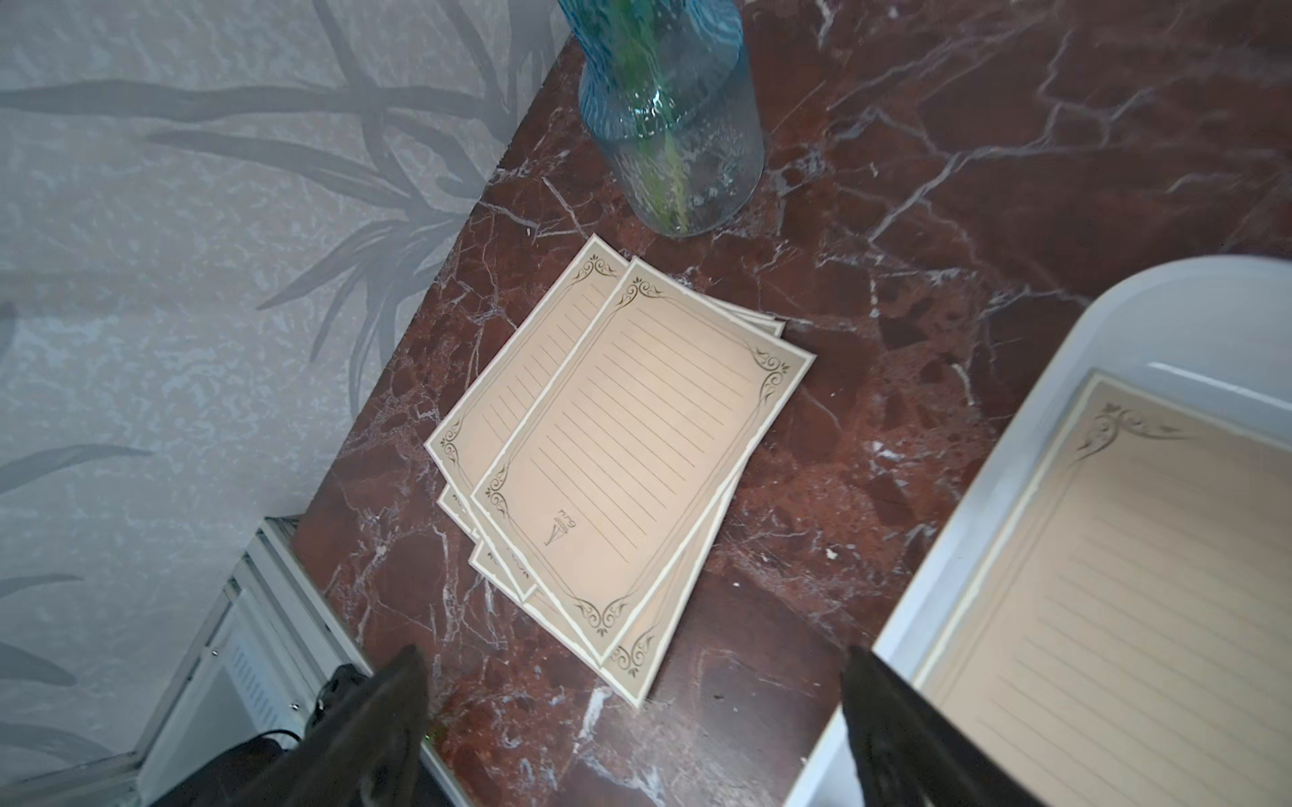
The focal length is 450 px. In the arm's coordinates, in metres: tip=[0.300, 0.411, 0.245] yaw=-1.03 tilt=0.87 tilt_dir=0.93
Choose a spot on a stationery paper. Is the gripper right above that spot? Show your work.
Stationery paper: at (643, 427)
Going straight down, the gripper lands at: (781, 602)
Gap right in the image ≈ -0.095 m
Gap up in the image ≈ 0.119 m
Image right, in the arm's axes = (cos(yaw), sin(yaw)) = (cos(-1.03), sin(-1.03)) = (0.515, -0.857)
Image up, in the arm's axes = (-sin(yaw), cos(yaw)) = (0.857, 0.515)
Move = gap right * image right + gap up * image up = -0.095 * (0.515, -0.857) + 0.119 * (0.857, 0.515) = (0.053, 0.143) m
Goal = tip + move = (0.300, 0.411) + (0.053, 0.143) = (0.353, 0.554) m
Length of the move = sqrt(0.053^2 + 0.143^2) = 0.153 m
Lined up (within 0.02 m)? 0.153 >= 0.02, so no
